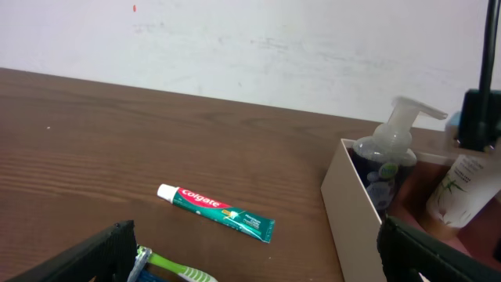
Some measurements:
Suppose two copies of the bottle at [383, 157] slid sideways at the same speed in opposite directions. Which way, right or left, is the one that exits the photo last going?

Left

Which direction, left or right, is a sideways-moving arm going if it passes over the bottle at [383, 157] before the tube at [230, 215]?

Left

